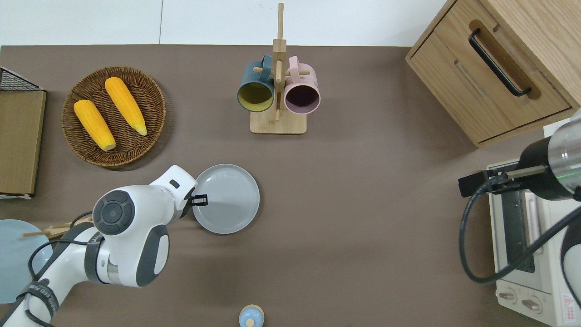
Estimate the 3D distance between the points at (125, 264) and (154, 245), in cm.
5.1
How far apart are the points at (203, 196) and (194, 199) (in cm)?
2.3
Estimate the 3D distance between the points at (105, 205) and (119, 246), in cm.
6.8
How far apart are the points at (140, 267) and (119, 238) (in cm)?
6.4
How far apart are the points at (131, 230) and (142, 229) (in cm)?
2.3
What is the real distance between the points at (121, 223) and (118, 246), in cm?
4.3
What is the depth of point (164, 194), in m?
0.61
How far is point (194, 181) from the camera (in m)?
0.65
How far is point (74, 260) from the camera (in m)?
0.52
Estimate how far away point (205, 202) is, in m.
0.76
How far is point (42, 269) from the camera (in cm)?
50.1
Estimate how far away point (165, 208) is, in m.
0.59
